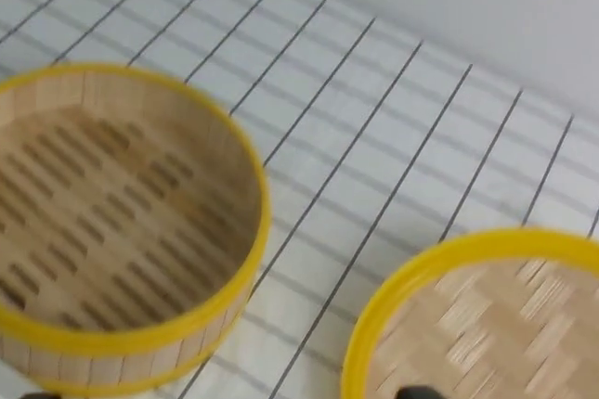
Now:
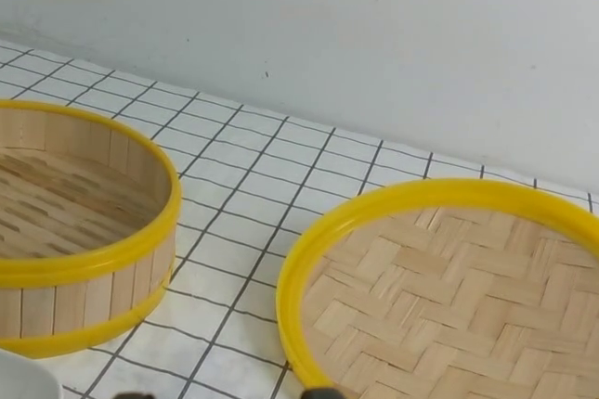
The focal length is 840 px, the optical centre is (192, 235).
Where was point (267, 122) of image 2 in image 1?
[395, 54]
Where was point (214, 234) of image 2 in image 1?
[303, 235]
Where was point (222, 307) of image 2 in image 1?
[291, 345]
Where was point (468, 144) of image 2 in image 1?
out of view
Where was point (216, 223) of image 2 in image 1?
[308, 218]
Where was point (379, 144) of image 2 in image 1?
[515, 97]
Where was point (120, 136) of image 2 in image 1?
[219, 123]
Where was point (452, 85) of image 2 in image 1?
out of view
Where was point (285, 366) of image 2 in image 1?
out of view
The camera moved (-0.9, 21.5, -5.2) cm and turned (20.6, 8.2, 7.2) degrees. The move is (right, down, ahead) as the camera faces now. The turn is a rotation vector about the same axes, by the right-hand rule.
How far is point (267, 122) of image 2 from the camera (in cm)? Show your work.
Same point in image 1: (395, 54)
Lens distortion: small
Corrected for the turn = (395, 54) rotated by (-20.6, -8.2, -7.2) degrees = (264, 344)
Parallax in y = 344 - 122 = 222 px
Pixels from centre = 344 - 235 = 109 px
Depth = (focal length * move down - pixels from centre * move ahead) / parallax = (840 * 21.5 - 109 * (-5.2)) / 222 = (18060 - (-566.8)) / 222 = 18626.8 / 222 = 83.9 cm
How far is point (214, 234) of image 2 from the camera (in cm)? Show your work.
Same point in image 1: (303, 235)
Lens distortion: small
Corrected for the turn = (303, 235) rotated by (-20.6, -8.2, -7.2) degrees = (203, 542)
Parallax in y = 542 - 234 = 308 px
Pixels from centre = 542 - 235 = 307 px
Depth = (focal length * move down - pixels from centre * move ahead) / parallax = (840 * 21.5 - 307 * (-5.2)) / 308 = (18060 - (-1596.4)) / 308 = 19656.4 / 308 = 63.8 cm
